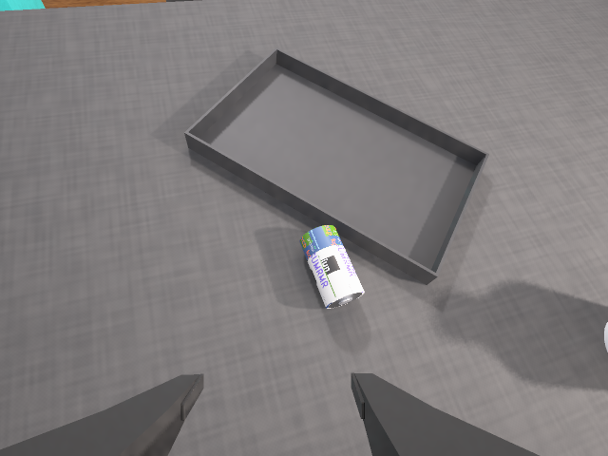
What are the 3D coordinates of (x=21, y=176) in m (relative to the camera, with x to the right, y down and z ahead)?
(-0.253, -0.046, 0.317)

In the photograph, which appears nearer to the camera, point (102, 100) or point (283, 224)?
point (283, 224)

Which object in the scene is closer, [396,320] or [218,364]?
[218,364]

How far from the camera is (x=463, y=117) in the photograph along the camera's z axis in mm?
420

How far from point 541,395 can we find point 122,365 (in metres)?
0.32

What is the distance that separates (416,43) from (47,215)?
18.69 inches

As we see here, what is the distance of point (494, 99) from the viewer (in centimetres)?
44.2

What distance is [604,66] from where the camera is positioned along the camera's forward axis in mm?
503

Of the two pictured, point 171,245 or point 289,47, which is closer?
point 171,245

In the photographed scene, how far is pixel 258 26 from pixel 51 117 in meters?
0.27

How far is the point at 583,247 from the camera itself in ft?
1.16

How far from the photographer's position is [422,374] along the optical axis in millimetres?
278

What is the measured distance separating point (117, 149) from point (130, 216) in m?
0.08

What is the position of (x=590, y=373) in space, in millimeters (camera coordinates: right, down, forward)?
(238, 121, 293)

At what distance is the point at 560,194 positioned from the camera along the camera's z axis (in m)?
0.38

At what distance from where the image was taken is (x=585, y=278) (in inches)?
13.22

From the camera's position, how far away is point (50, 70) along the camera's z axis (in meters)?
0.38
